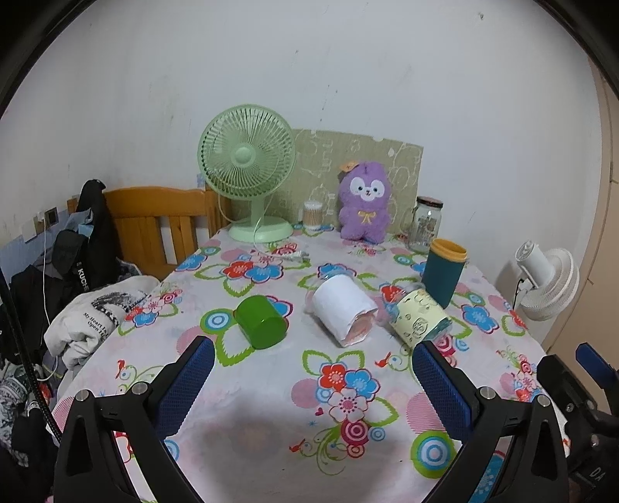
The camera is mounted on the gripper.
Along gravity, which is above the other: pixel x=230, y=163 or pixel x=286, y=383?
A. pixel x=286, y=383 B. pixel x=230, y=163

B.

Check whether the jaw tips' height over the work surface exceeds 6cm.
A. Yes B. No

A.

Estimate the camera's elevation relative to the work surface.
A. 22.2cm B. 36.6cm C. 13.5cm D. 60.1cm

A.

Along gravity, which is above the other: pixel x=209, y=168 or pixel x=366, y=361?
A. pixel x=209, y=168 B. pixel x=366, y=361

A.

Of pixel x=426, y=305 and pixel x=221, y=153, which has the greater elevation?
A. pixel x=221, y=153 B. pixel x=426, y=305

A.

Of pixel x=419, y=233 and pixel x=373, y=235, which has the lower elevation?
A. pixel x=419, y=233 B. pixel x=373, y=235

B.

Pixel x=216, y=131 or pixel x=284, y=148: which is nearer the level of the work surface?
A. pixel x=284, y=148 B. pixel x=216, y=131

A.

